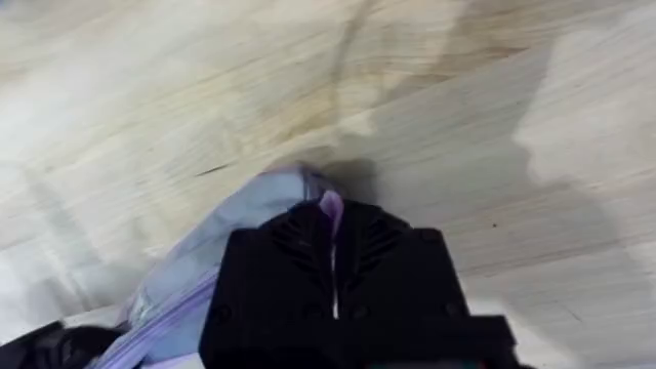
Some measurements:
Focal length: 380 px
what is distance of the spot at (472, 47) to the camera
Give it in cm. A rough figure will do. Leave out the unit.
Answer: 23
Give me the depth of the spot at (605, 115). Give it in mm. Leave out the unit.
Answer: 221
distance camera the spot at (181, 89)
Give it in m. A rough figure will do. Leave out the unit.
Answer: 0.29
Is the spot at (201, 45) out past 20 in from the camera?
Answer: Nope
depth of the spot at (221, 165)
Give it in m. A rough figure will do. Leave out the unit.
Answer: 0.30
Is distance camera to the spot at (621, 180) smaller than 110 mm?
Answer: Nope
